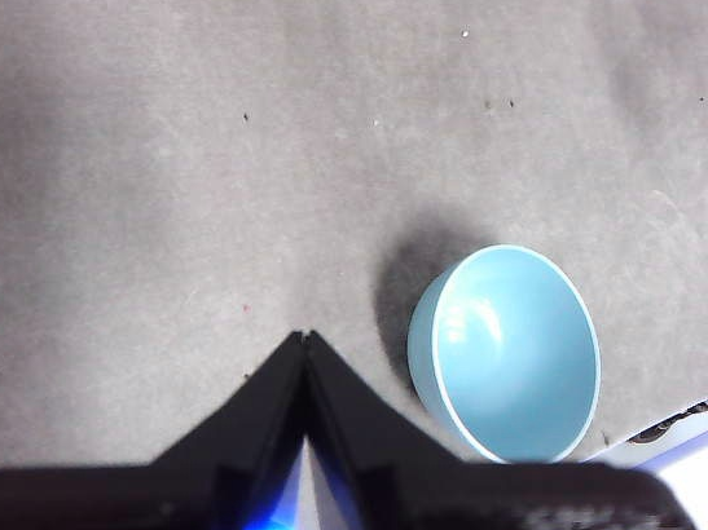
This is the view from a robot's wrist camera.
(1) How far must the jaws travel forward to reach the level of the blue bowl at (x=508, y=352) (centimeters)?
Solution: Around 21.9 cm to go.
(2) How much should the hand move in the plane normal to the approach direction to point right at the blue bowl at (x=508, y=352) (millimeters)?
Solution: It's 129 mm to the right and 131 mm down.
